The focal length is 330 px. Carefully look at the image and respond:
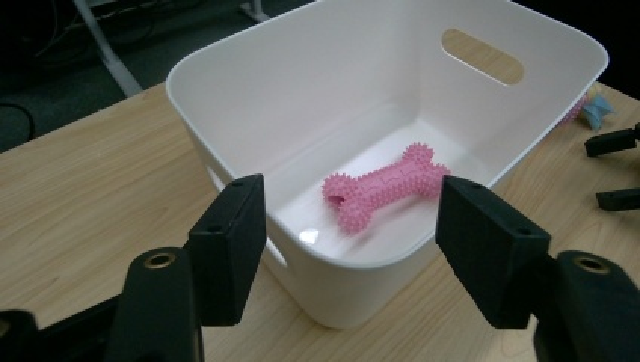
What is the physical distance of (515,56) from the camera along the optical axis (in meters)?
0.271

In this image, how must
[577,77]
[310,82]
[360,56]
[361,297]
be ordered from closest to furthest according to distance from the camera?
1. [361,297]
2. [577,77]
3. [310,82]
4. [360,56]

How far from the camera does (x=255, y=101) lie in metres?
0.265

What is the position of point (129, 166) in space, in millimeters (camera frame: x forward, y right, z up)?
(335, -197, 15)

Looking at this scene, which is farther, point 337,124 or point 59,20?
point 59,20

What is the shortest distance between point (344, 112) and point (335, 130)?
2.2 cm

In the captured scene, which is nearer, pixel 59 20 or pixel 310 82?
pixel 310 82

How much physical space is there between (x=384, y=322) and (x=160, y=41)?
5.894 ft

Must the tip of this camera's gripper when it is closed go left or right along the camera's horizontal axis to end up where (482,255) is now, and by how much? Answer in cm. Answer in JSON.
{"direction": "right", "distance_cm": 3.0}

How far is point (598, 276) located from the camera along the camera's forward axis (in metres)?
0.061

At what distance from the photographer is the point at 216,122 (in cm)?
24.5

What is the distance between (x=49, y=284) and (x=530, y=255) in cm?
33.6

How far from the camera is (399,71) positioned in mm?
359

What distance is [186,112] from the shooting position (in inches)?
8.34

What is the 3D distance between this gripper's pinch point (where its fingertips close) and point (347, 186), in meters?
0.175

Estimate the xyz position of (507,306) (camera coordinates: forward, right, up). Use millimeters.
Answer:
(73, 42, -28)

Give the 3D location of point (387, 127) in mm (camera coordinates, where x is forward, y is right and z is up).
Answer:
(369, 75, 61)

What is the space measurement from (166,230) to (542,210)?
358 millimetres

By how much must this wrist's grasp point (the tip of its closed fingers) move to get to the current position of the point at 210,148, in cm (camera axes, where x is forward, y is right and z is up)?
(4.5, -6.3, 2.3)

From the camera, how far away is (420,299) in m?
0.267

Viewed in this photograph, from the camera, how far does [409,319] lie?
259mm

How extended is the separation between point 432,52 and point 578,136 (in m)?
0.212

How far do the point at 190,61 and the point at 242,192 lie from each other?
0.499 feet

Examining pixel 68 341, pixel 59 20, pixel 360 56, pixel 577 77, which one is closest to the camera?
pixel 68 341

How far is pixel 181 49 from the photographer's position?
1593 millimetres

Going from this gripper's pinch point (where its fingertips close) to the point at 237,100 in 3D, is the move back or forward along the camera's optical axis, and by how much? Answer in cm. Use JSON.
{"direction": "forward", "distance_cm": 13.8}

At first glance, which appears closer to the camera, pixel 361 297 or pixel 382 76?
pixel 361 297
